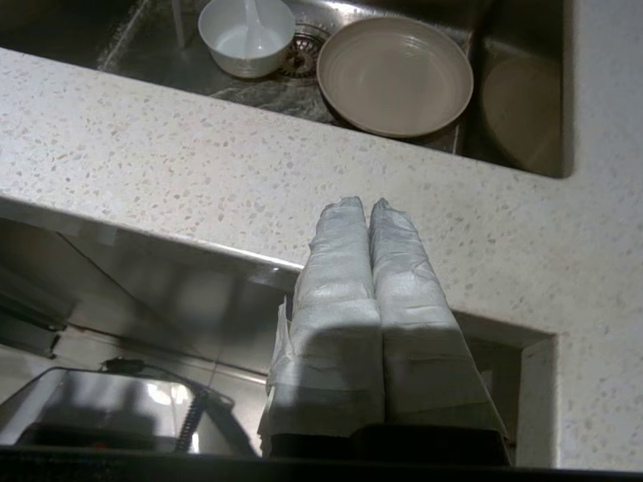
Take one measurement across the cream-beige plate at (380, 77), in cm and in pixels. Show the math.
Real size ≈ 19.6 cm
Endpoints: (317, 77), (472, 77)
Apparent size = 472 - 317 = 155 px
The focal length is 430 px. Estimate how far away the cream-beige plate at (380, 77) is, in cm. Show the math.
Depth = focal length · real size / apparent size = 430 · 19.6 / 155 = 54.4 cm
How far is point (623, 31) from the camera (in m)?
0.33
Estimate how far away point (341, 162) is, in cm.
26.4
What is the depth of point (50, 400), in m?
0.77
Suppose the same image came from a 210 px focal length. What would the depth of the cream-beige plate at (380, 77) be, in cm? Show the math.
Depth = focal length · real size / apparent size = 210 · 19.6 / 155 = 26.6 cm
